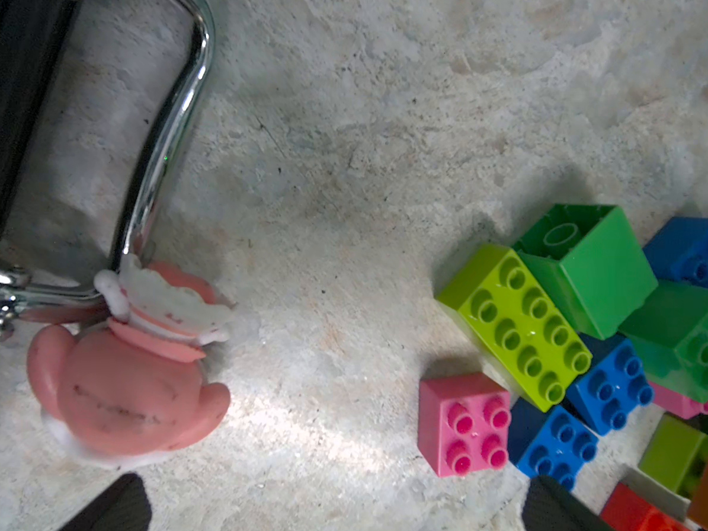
(1) How far from the camera would you say point [298, 409] is?
Options: 0.08 metres | 0.32 metres | 0.16 metres | 0.64 metres
Solution: 0.16 metres
(2) Looking at this photo, what's the depth of point [67, 275]?
Options: 0.13 metres | 0.06 metres
Solution: 0.13 metres
(3) How far from point [41, 340] is point [86, 258]?
Options: 0.02 metres | 0.03 metres
Solution: 0.03 metres
(4) Point [146, 381] — depth?
Options: 0.27 metres | 0.11 metres | 0.17 metres
Solution: 0.11 metres
(5) From point [406, 230], how far is point [298, 409]?
Options: 0.04 metres | 0.03 metres | 0.08 metres | 0.05 metres
Solution: 0.08 metres
(6) Which object has the greater depth, point [509, 215] or point [86, 258]?
Options: point [86, 258] | point [509, 215]
Solution: point [509, 215]
